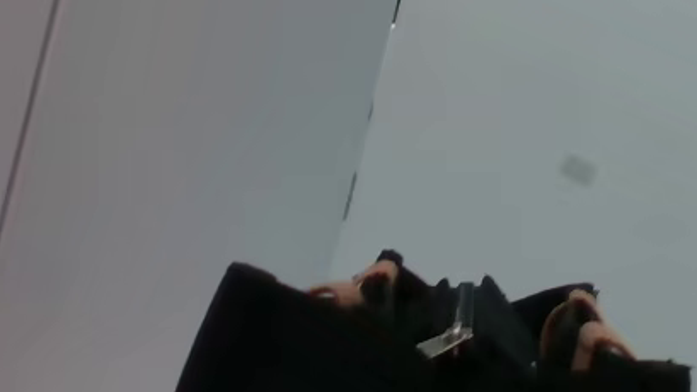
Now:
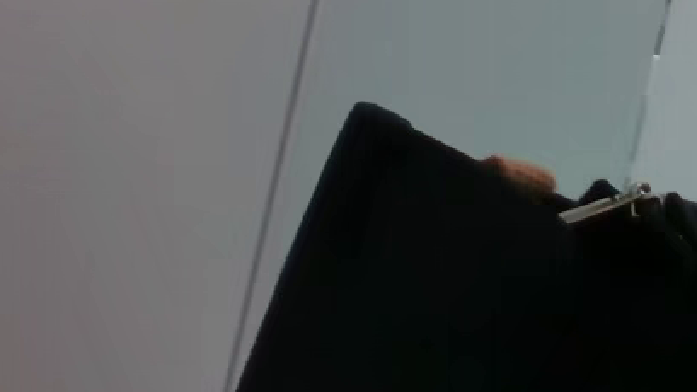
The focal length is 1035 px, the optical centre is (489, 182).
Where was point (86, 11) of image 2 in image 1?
out of view
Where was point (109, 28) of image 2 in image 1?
out of view
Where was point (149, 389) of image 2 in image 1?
out of view
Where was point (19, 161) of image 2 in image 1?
out of view
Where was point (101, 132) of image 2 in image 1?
out of view
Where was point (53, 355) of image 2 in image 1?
out of view
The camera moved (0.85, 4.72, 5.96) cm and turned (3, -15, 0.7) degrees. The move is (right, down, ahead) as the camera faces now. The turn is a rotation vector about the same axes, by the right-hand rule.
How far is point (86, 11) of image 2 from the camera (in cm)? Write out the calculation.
Same point in image 1: out of view, so can't triangulate
Depth by eye ≈ 45.4 cm
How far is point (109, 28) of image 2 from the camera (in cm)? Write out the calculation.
Same point in image 1: out of view, so can't triangulate
Depth by eye ≈ 46.5 cm
